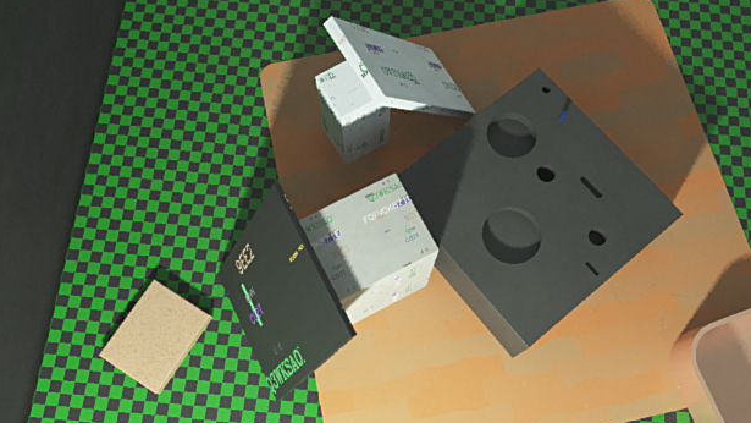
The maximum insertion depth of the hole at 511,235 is 1 cm.
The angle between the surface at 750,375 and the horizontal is 0°.
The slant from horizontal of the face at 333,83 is 0°.
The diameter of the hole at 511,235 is 5 cm.
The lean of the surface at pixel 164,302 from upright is 90°.
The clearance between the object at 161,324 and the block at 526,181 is 20 cm.
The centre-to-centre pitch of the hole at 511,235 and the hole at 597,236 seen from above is 8 cm.
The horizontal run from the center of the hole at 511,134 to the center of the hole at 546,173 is 5 cm.
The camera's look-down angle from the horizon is 72°.
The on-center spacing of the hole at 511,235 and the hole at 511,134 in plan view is 10 cm.
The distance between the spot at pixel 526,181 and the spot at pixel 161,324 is 36 cm.
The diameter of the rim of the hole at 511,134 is 5 cm.
